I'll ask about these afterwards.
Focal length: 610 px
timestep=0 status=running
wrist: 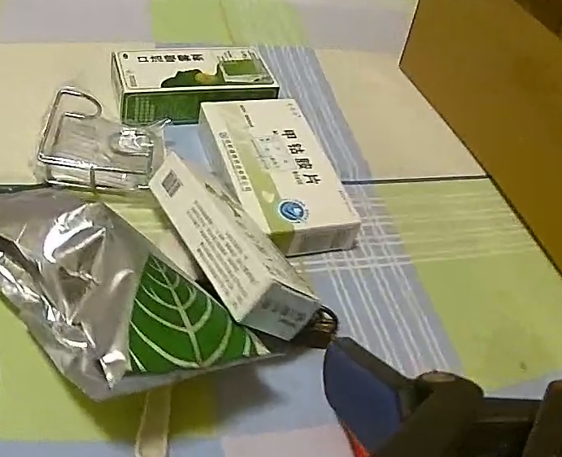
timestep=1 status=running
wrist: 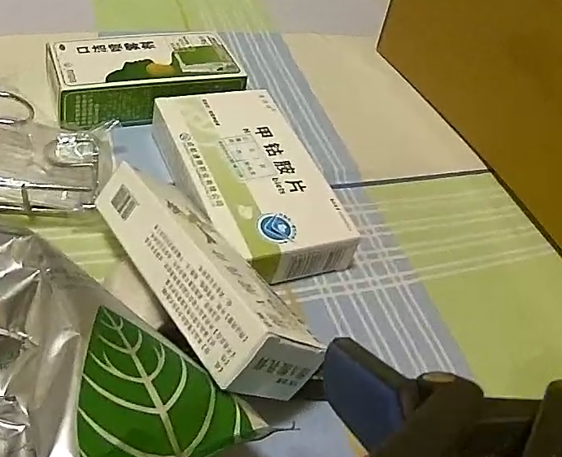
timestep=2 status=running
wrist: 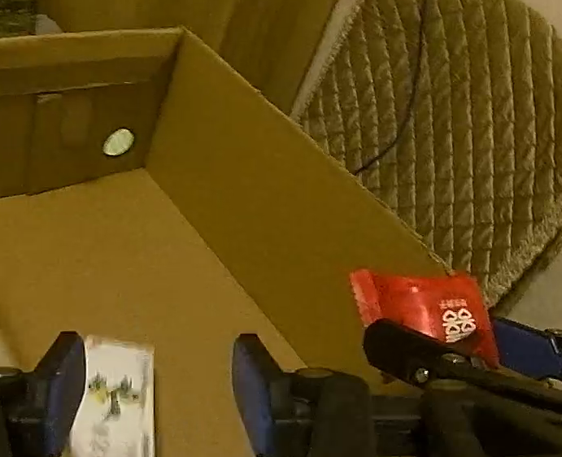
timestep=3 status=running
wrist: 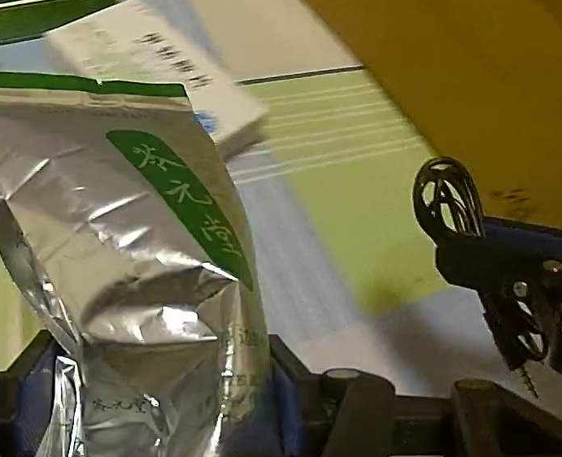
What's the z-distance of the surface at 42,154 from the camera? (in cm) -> 13.7 cm
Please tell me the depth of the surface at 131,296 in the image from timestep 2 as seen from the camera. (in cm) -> 39.0 cm
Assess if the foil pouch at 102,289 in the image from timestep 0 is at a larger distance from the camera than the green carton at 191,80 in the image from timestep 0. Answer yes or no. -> no
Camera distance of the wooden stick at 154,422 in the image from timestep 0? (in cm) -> 26.6 cm
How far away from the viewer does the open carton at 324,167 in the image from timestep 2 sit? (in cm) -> 35.2 cm
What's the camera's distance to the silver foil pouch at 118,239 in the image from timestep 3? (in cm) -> 12.8 cm
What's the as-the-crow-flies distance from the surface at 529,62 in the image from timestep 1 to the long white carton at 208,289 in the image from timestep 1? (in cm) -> 26.4 cm
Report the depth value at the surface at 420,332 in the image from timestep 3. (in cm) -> 31.6 cm
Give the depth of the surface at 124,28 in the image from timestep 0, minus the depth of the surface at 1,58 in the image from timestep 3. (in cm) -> 16.9 cm
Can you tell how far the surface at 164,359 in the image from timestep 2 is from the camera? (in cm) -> 36.6 cm
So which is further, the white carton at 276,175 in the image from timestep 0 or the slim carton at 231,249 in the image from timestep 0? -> the white carton
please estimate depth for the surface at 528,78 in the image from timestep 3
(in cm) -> 32.0 cm
